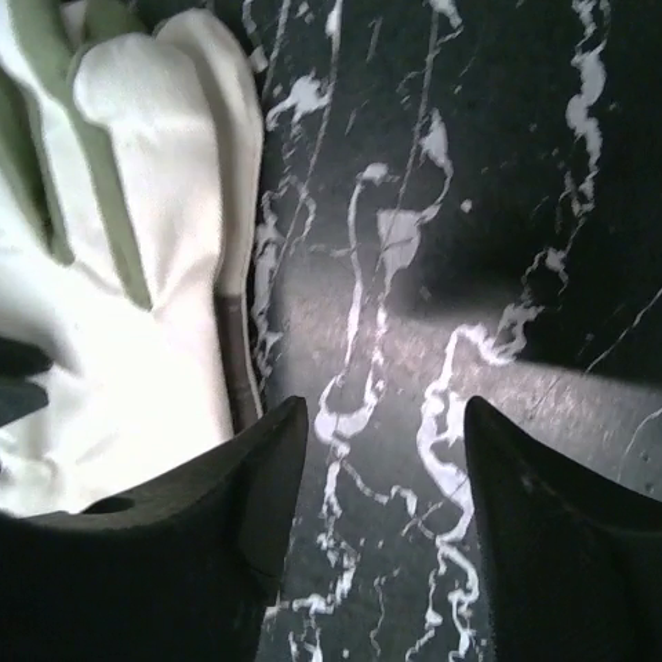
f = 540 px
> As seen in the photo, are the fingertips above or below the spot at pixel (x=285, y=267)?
below
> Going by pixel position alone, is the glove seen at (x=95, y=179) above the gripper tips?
yes
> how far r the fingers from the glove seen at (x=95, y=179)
11.1 cm
